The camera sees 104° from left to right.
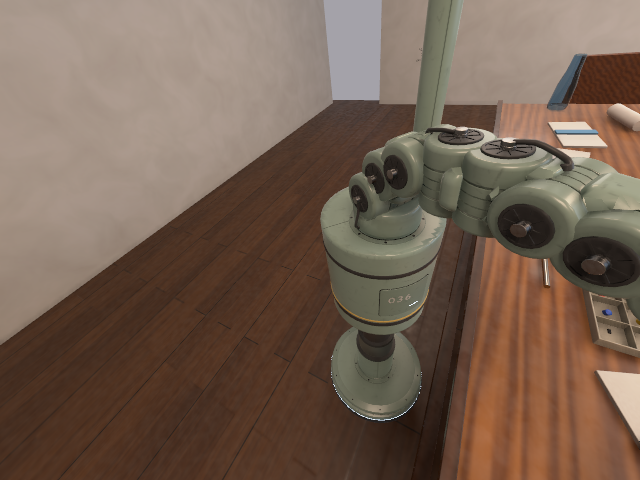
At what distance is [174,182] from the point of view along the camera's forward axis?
2.813m

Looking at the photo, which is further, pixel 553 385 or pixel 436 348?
pixel 436 348

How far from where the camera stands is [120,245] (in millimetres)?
2494

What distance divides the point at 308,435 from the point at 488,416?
40.01 inches

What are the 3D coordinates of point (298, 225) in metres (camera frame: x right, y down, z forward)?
(-0.216, -0.146, 2.506)

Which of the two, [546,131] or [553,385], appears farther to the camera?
[546,131]

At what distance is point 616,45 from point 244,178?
5030 mm

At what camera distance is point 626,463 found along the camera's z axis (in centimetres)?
48.9

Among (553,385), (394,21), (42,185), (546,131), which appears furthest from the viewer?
(394,21)

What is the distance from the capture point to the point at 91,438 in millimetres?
1389

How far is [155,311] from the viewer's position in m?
1.969

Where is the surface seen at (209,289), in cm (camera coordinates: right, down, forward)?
(-91.3, 40.9, 205.7)

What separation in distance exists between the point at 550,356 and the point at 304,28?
5.134 m

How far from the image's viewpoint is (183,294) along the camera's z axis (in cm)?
205.6

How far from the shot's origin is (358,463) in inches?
45.86

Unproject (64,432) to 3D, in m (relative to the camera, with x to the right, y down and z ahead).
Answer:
(-1.468, 1.106, 1.430)

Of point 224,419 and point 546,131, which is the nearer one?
point 224,419

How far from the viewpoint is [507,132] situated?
60.98 inches

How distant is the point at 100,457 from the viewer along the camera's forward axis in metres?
1.320

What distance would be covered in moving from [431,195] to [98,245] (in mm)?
2988

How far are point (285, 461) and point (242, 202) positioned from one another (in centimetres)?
244.5

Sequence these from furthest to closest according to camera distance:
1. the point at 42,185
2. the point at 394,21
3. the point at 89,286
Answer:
the point at 394,21
the point at 89,286
the point at 42,185

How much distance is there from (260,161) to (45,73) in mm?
2219
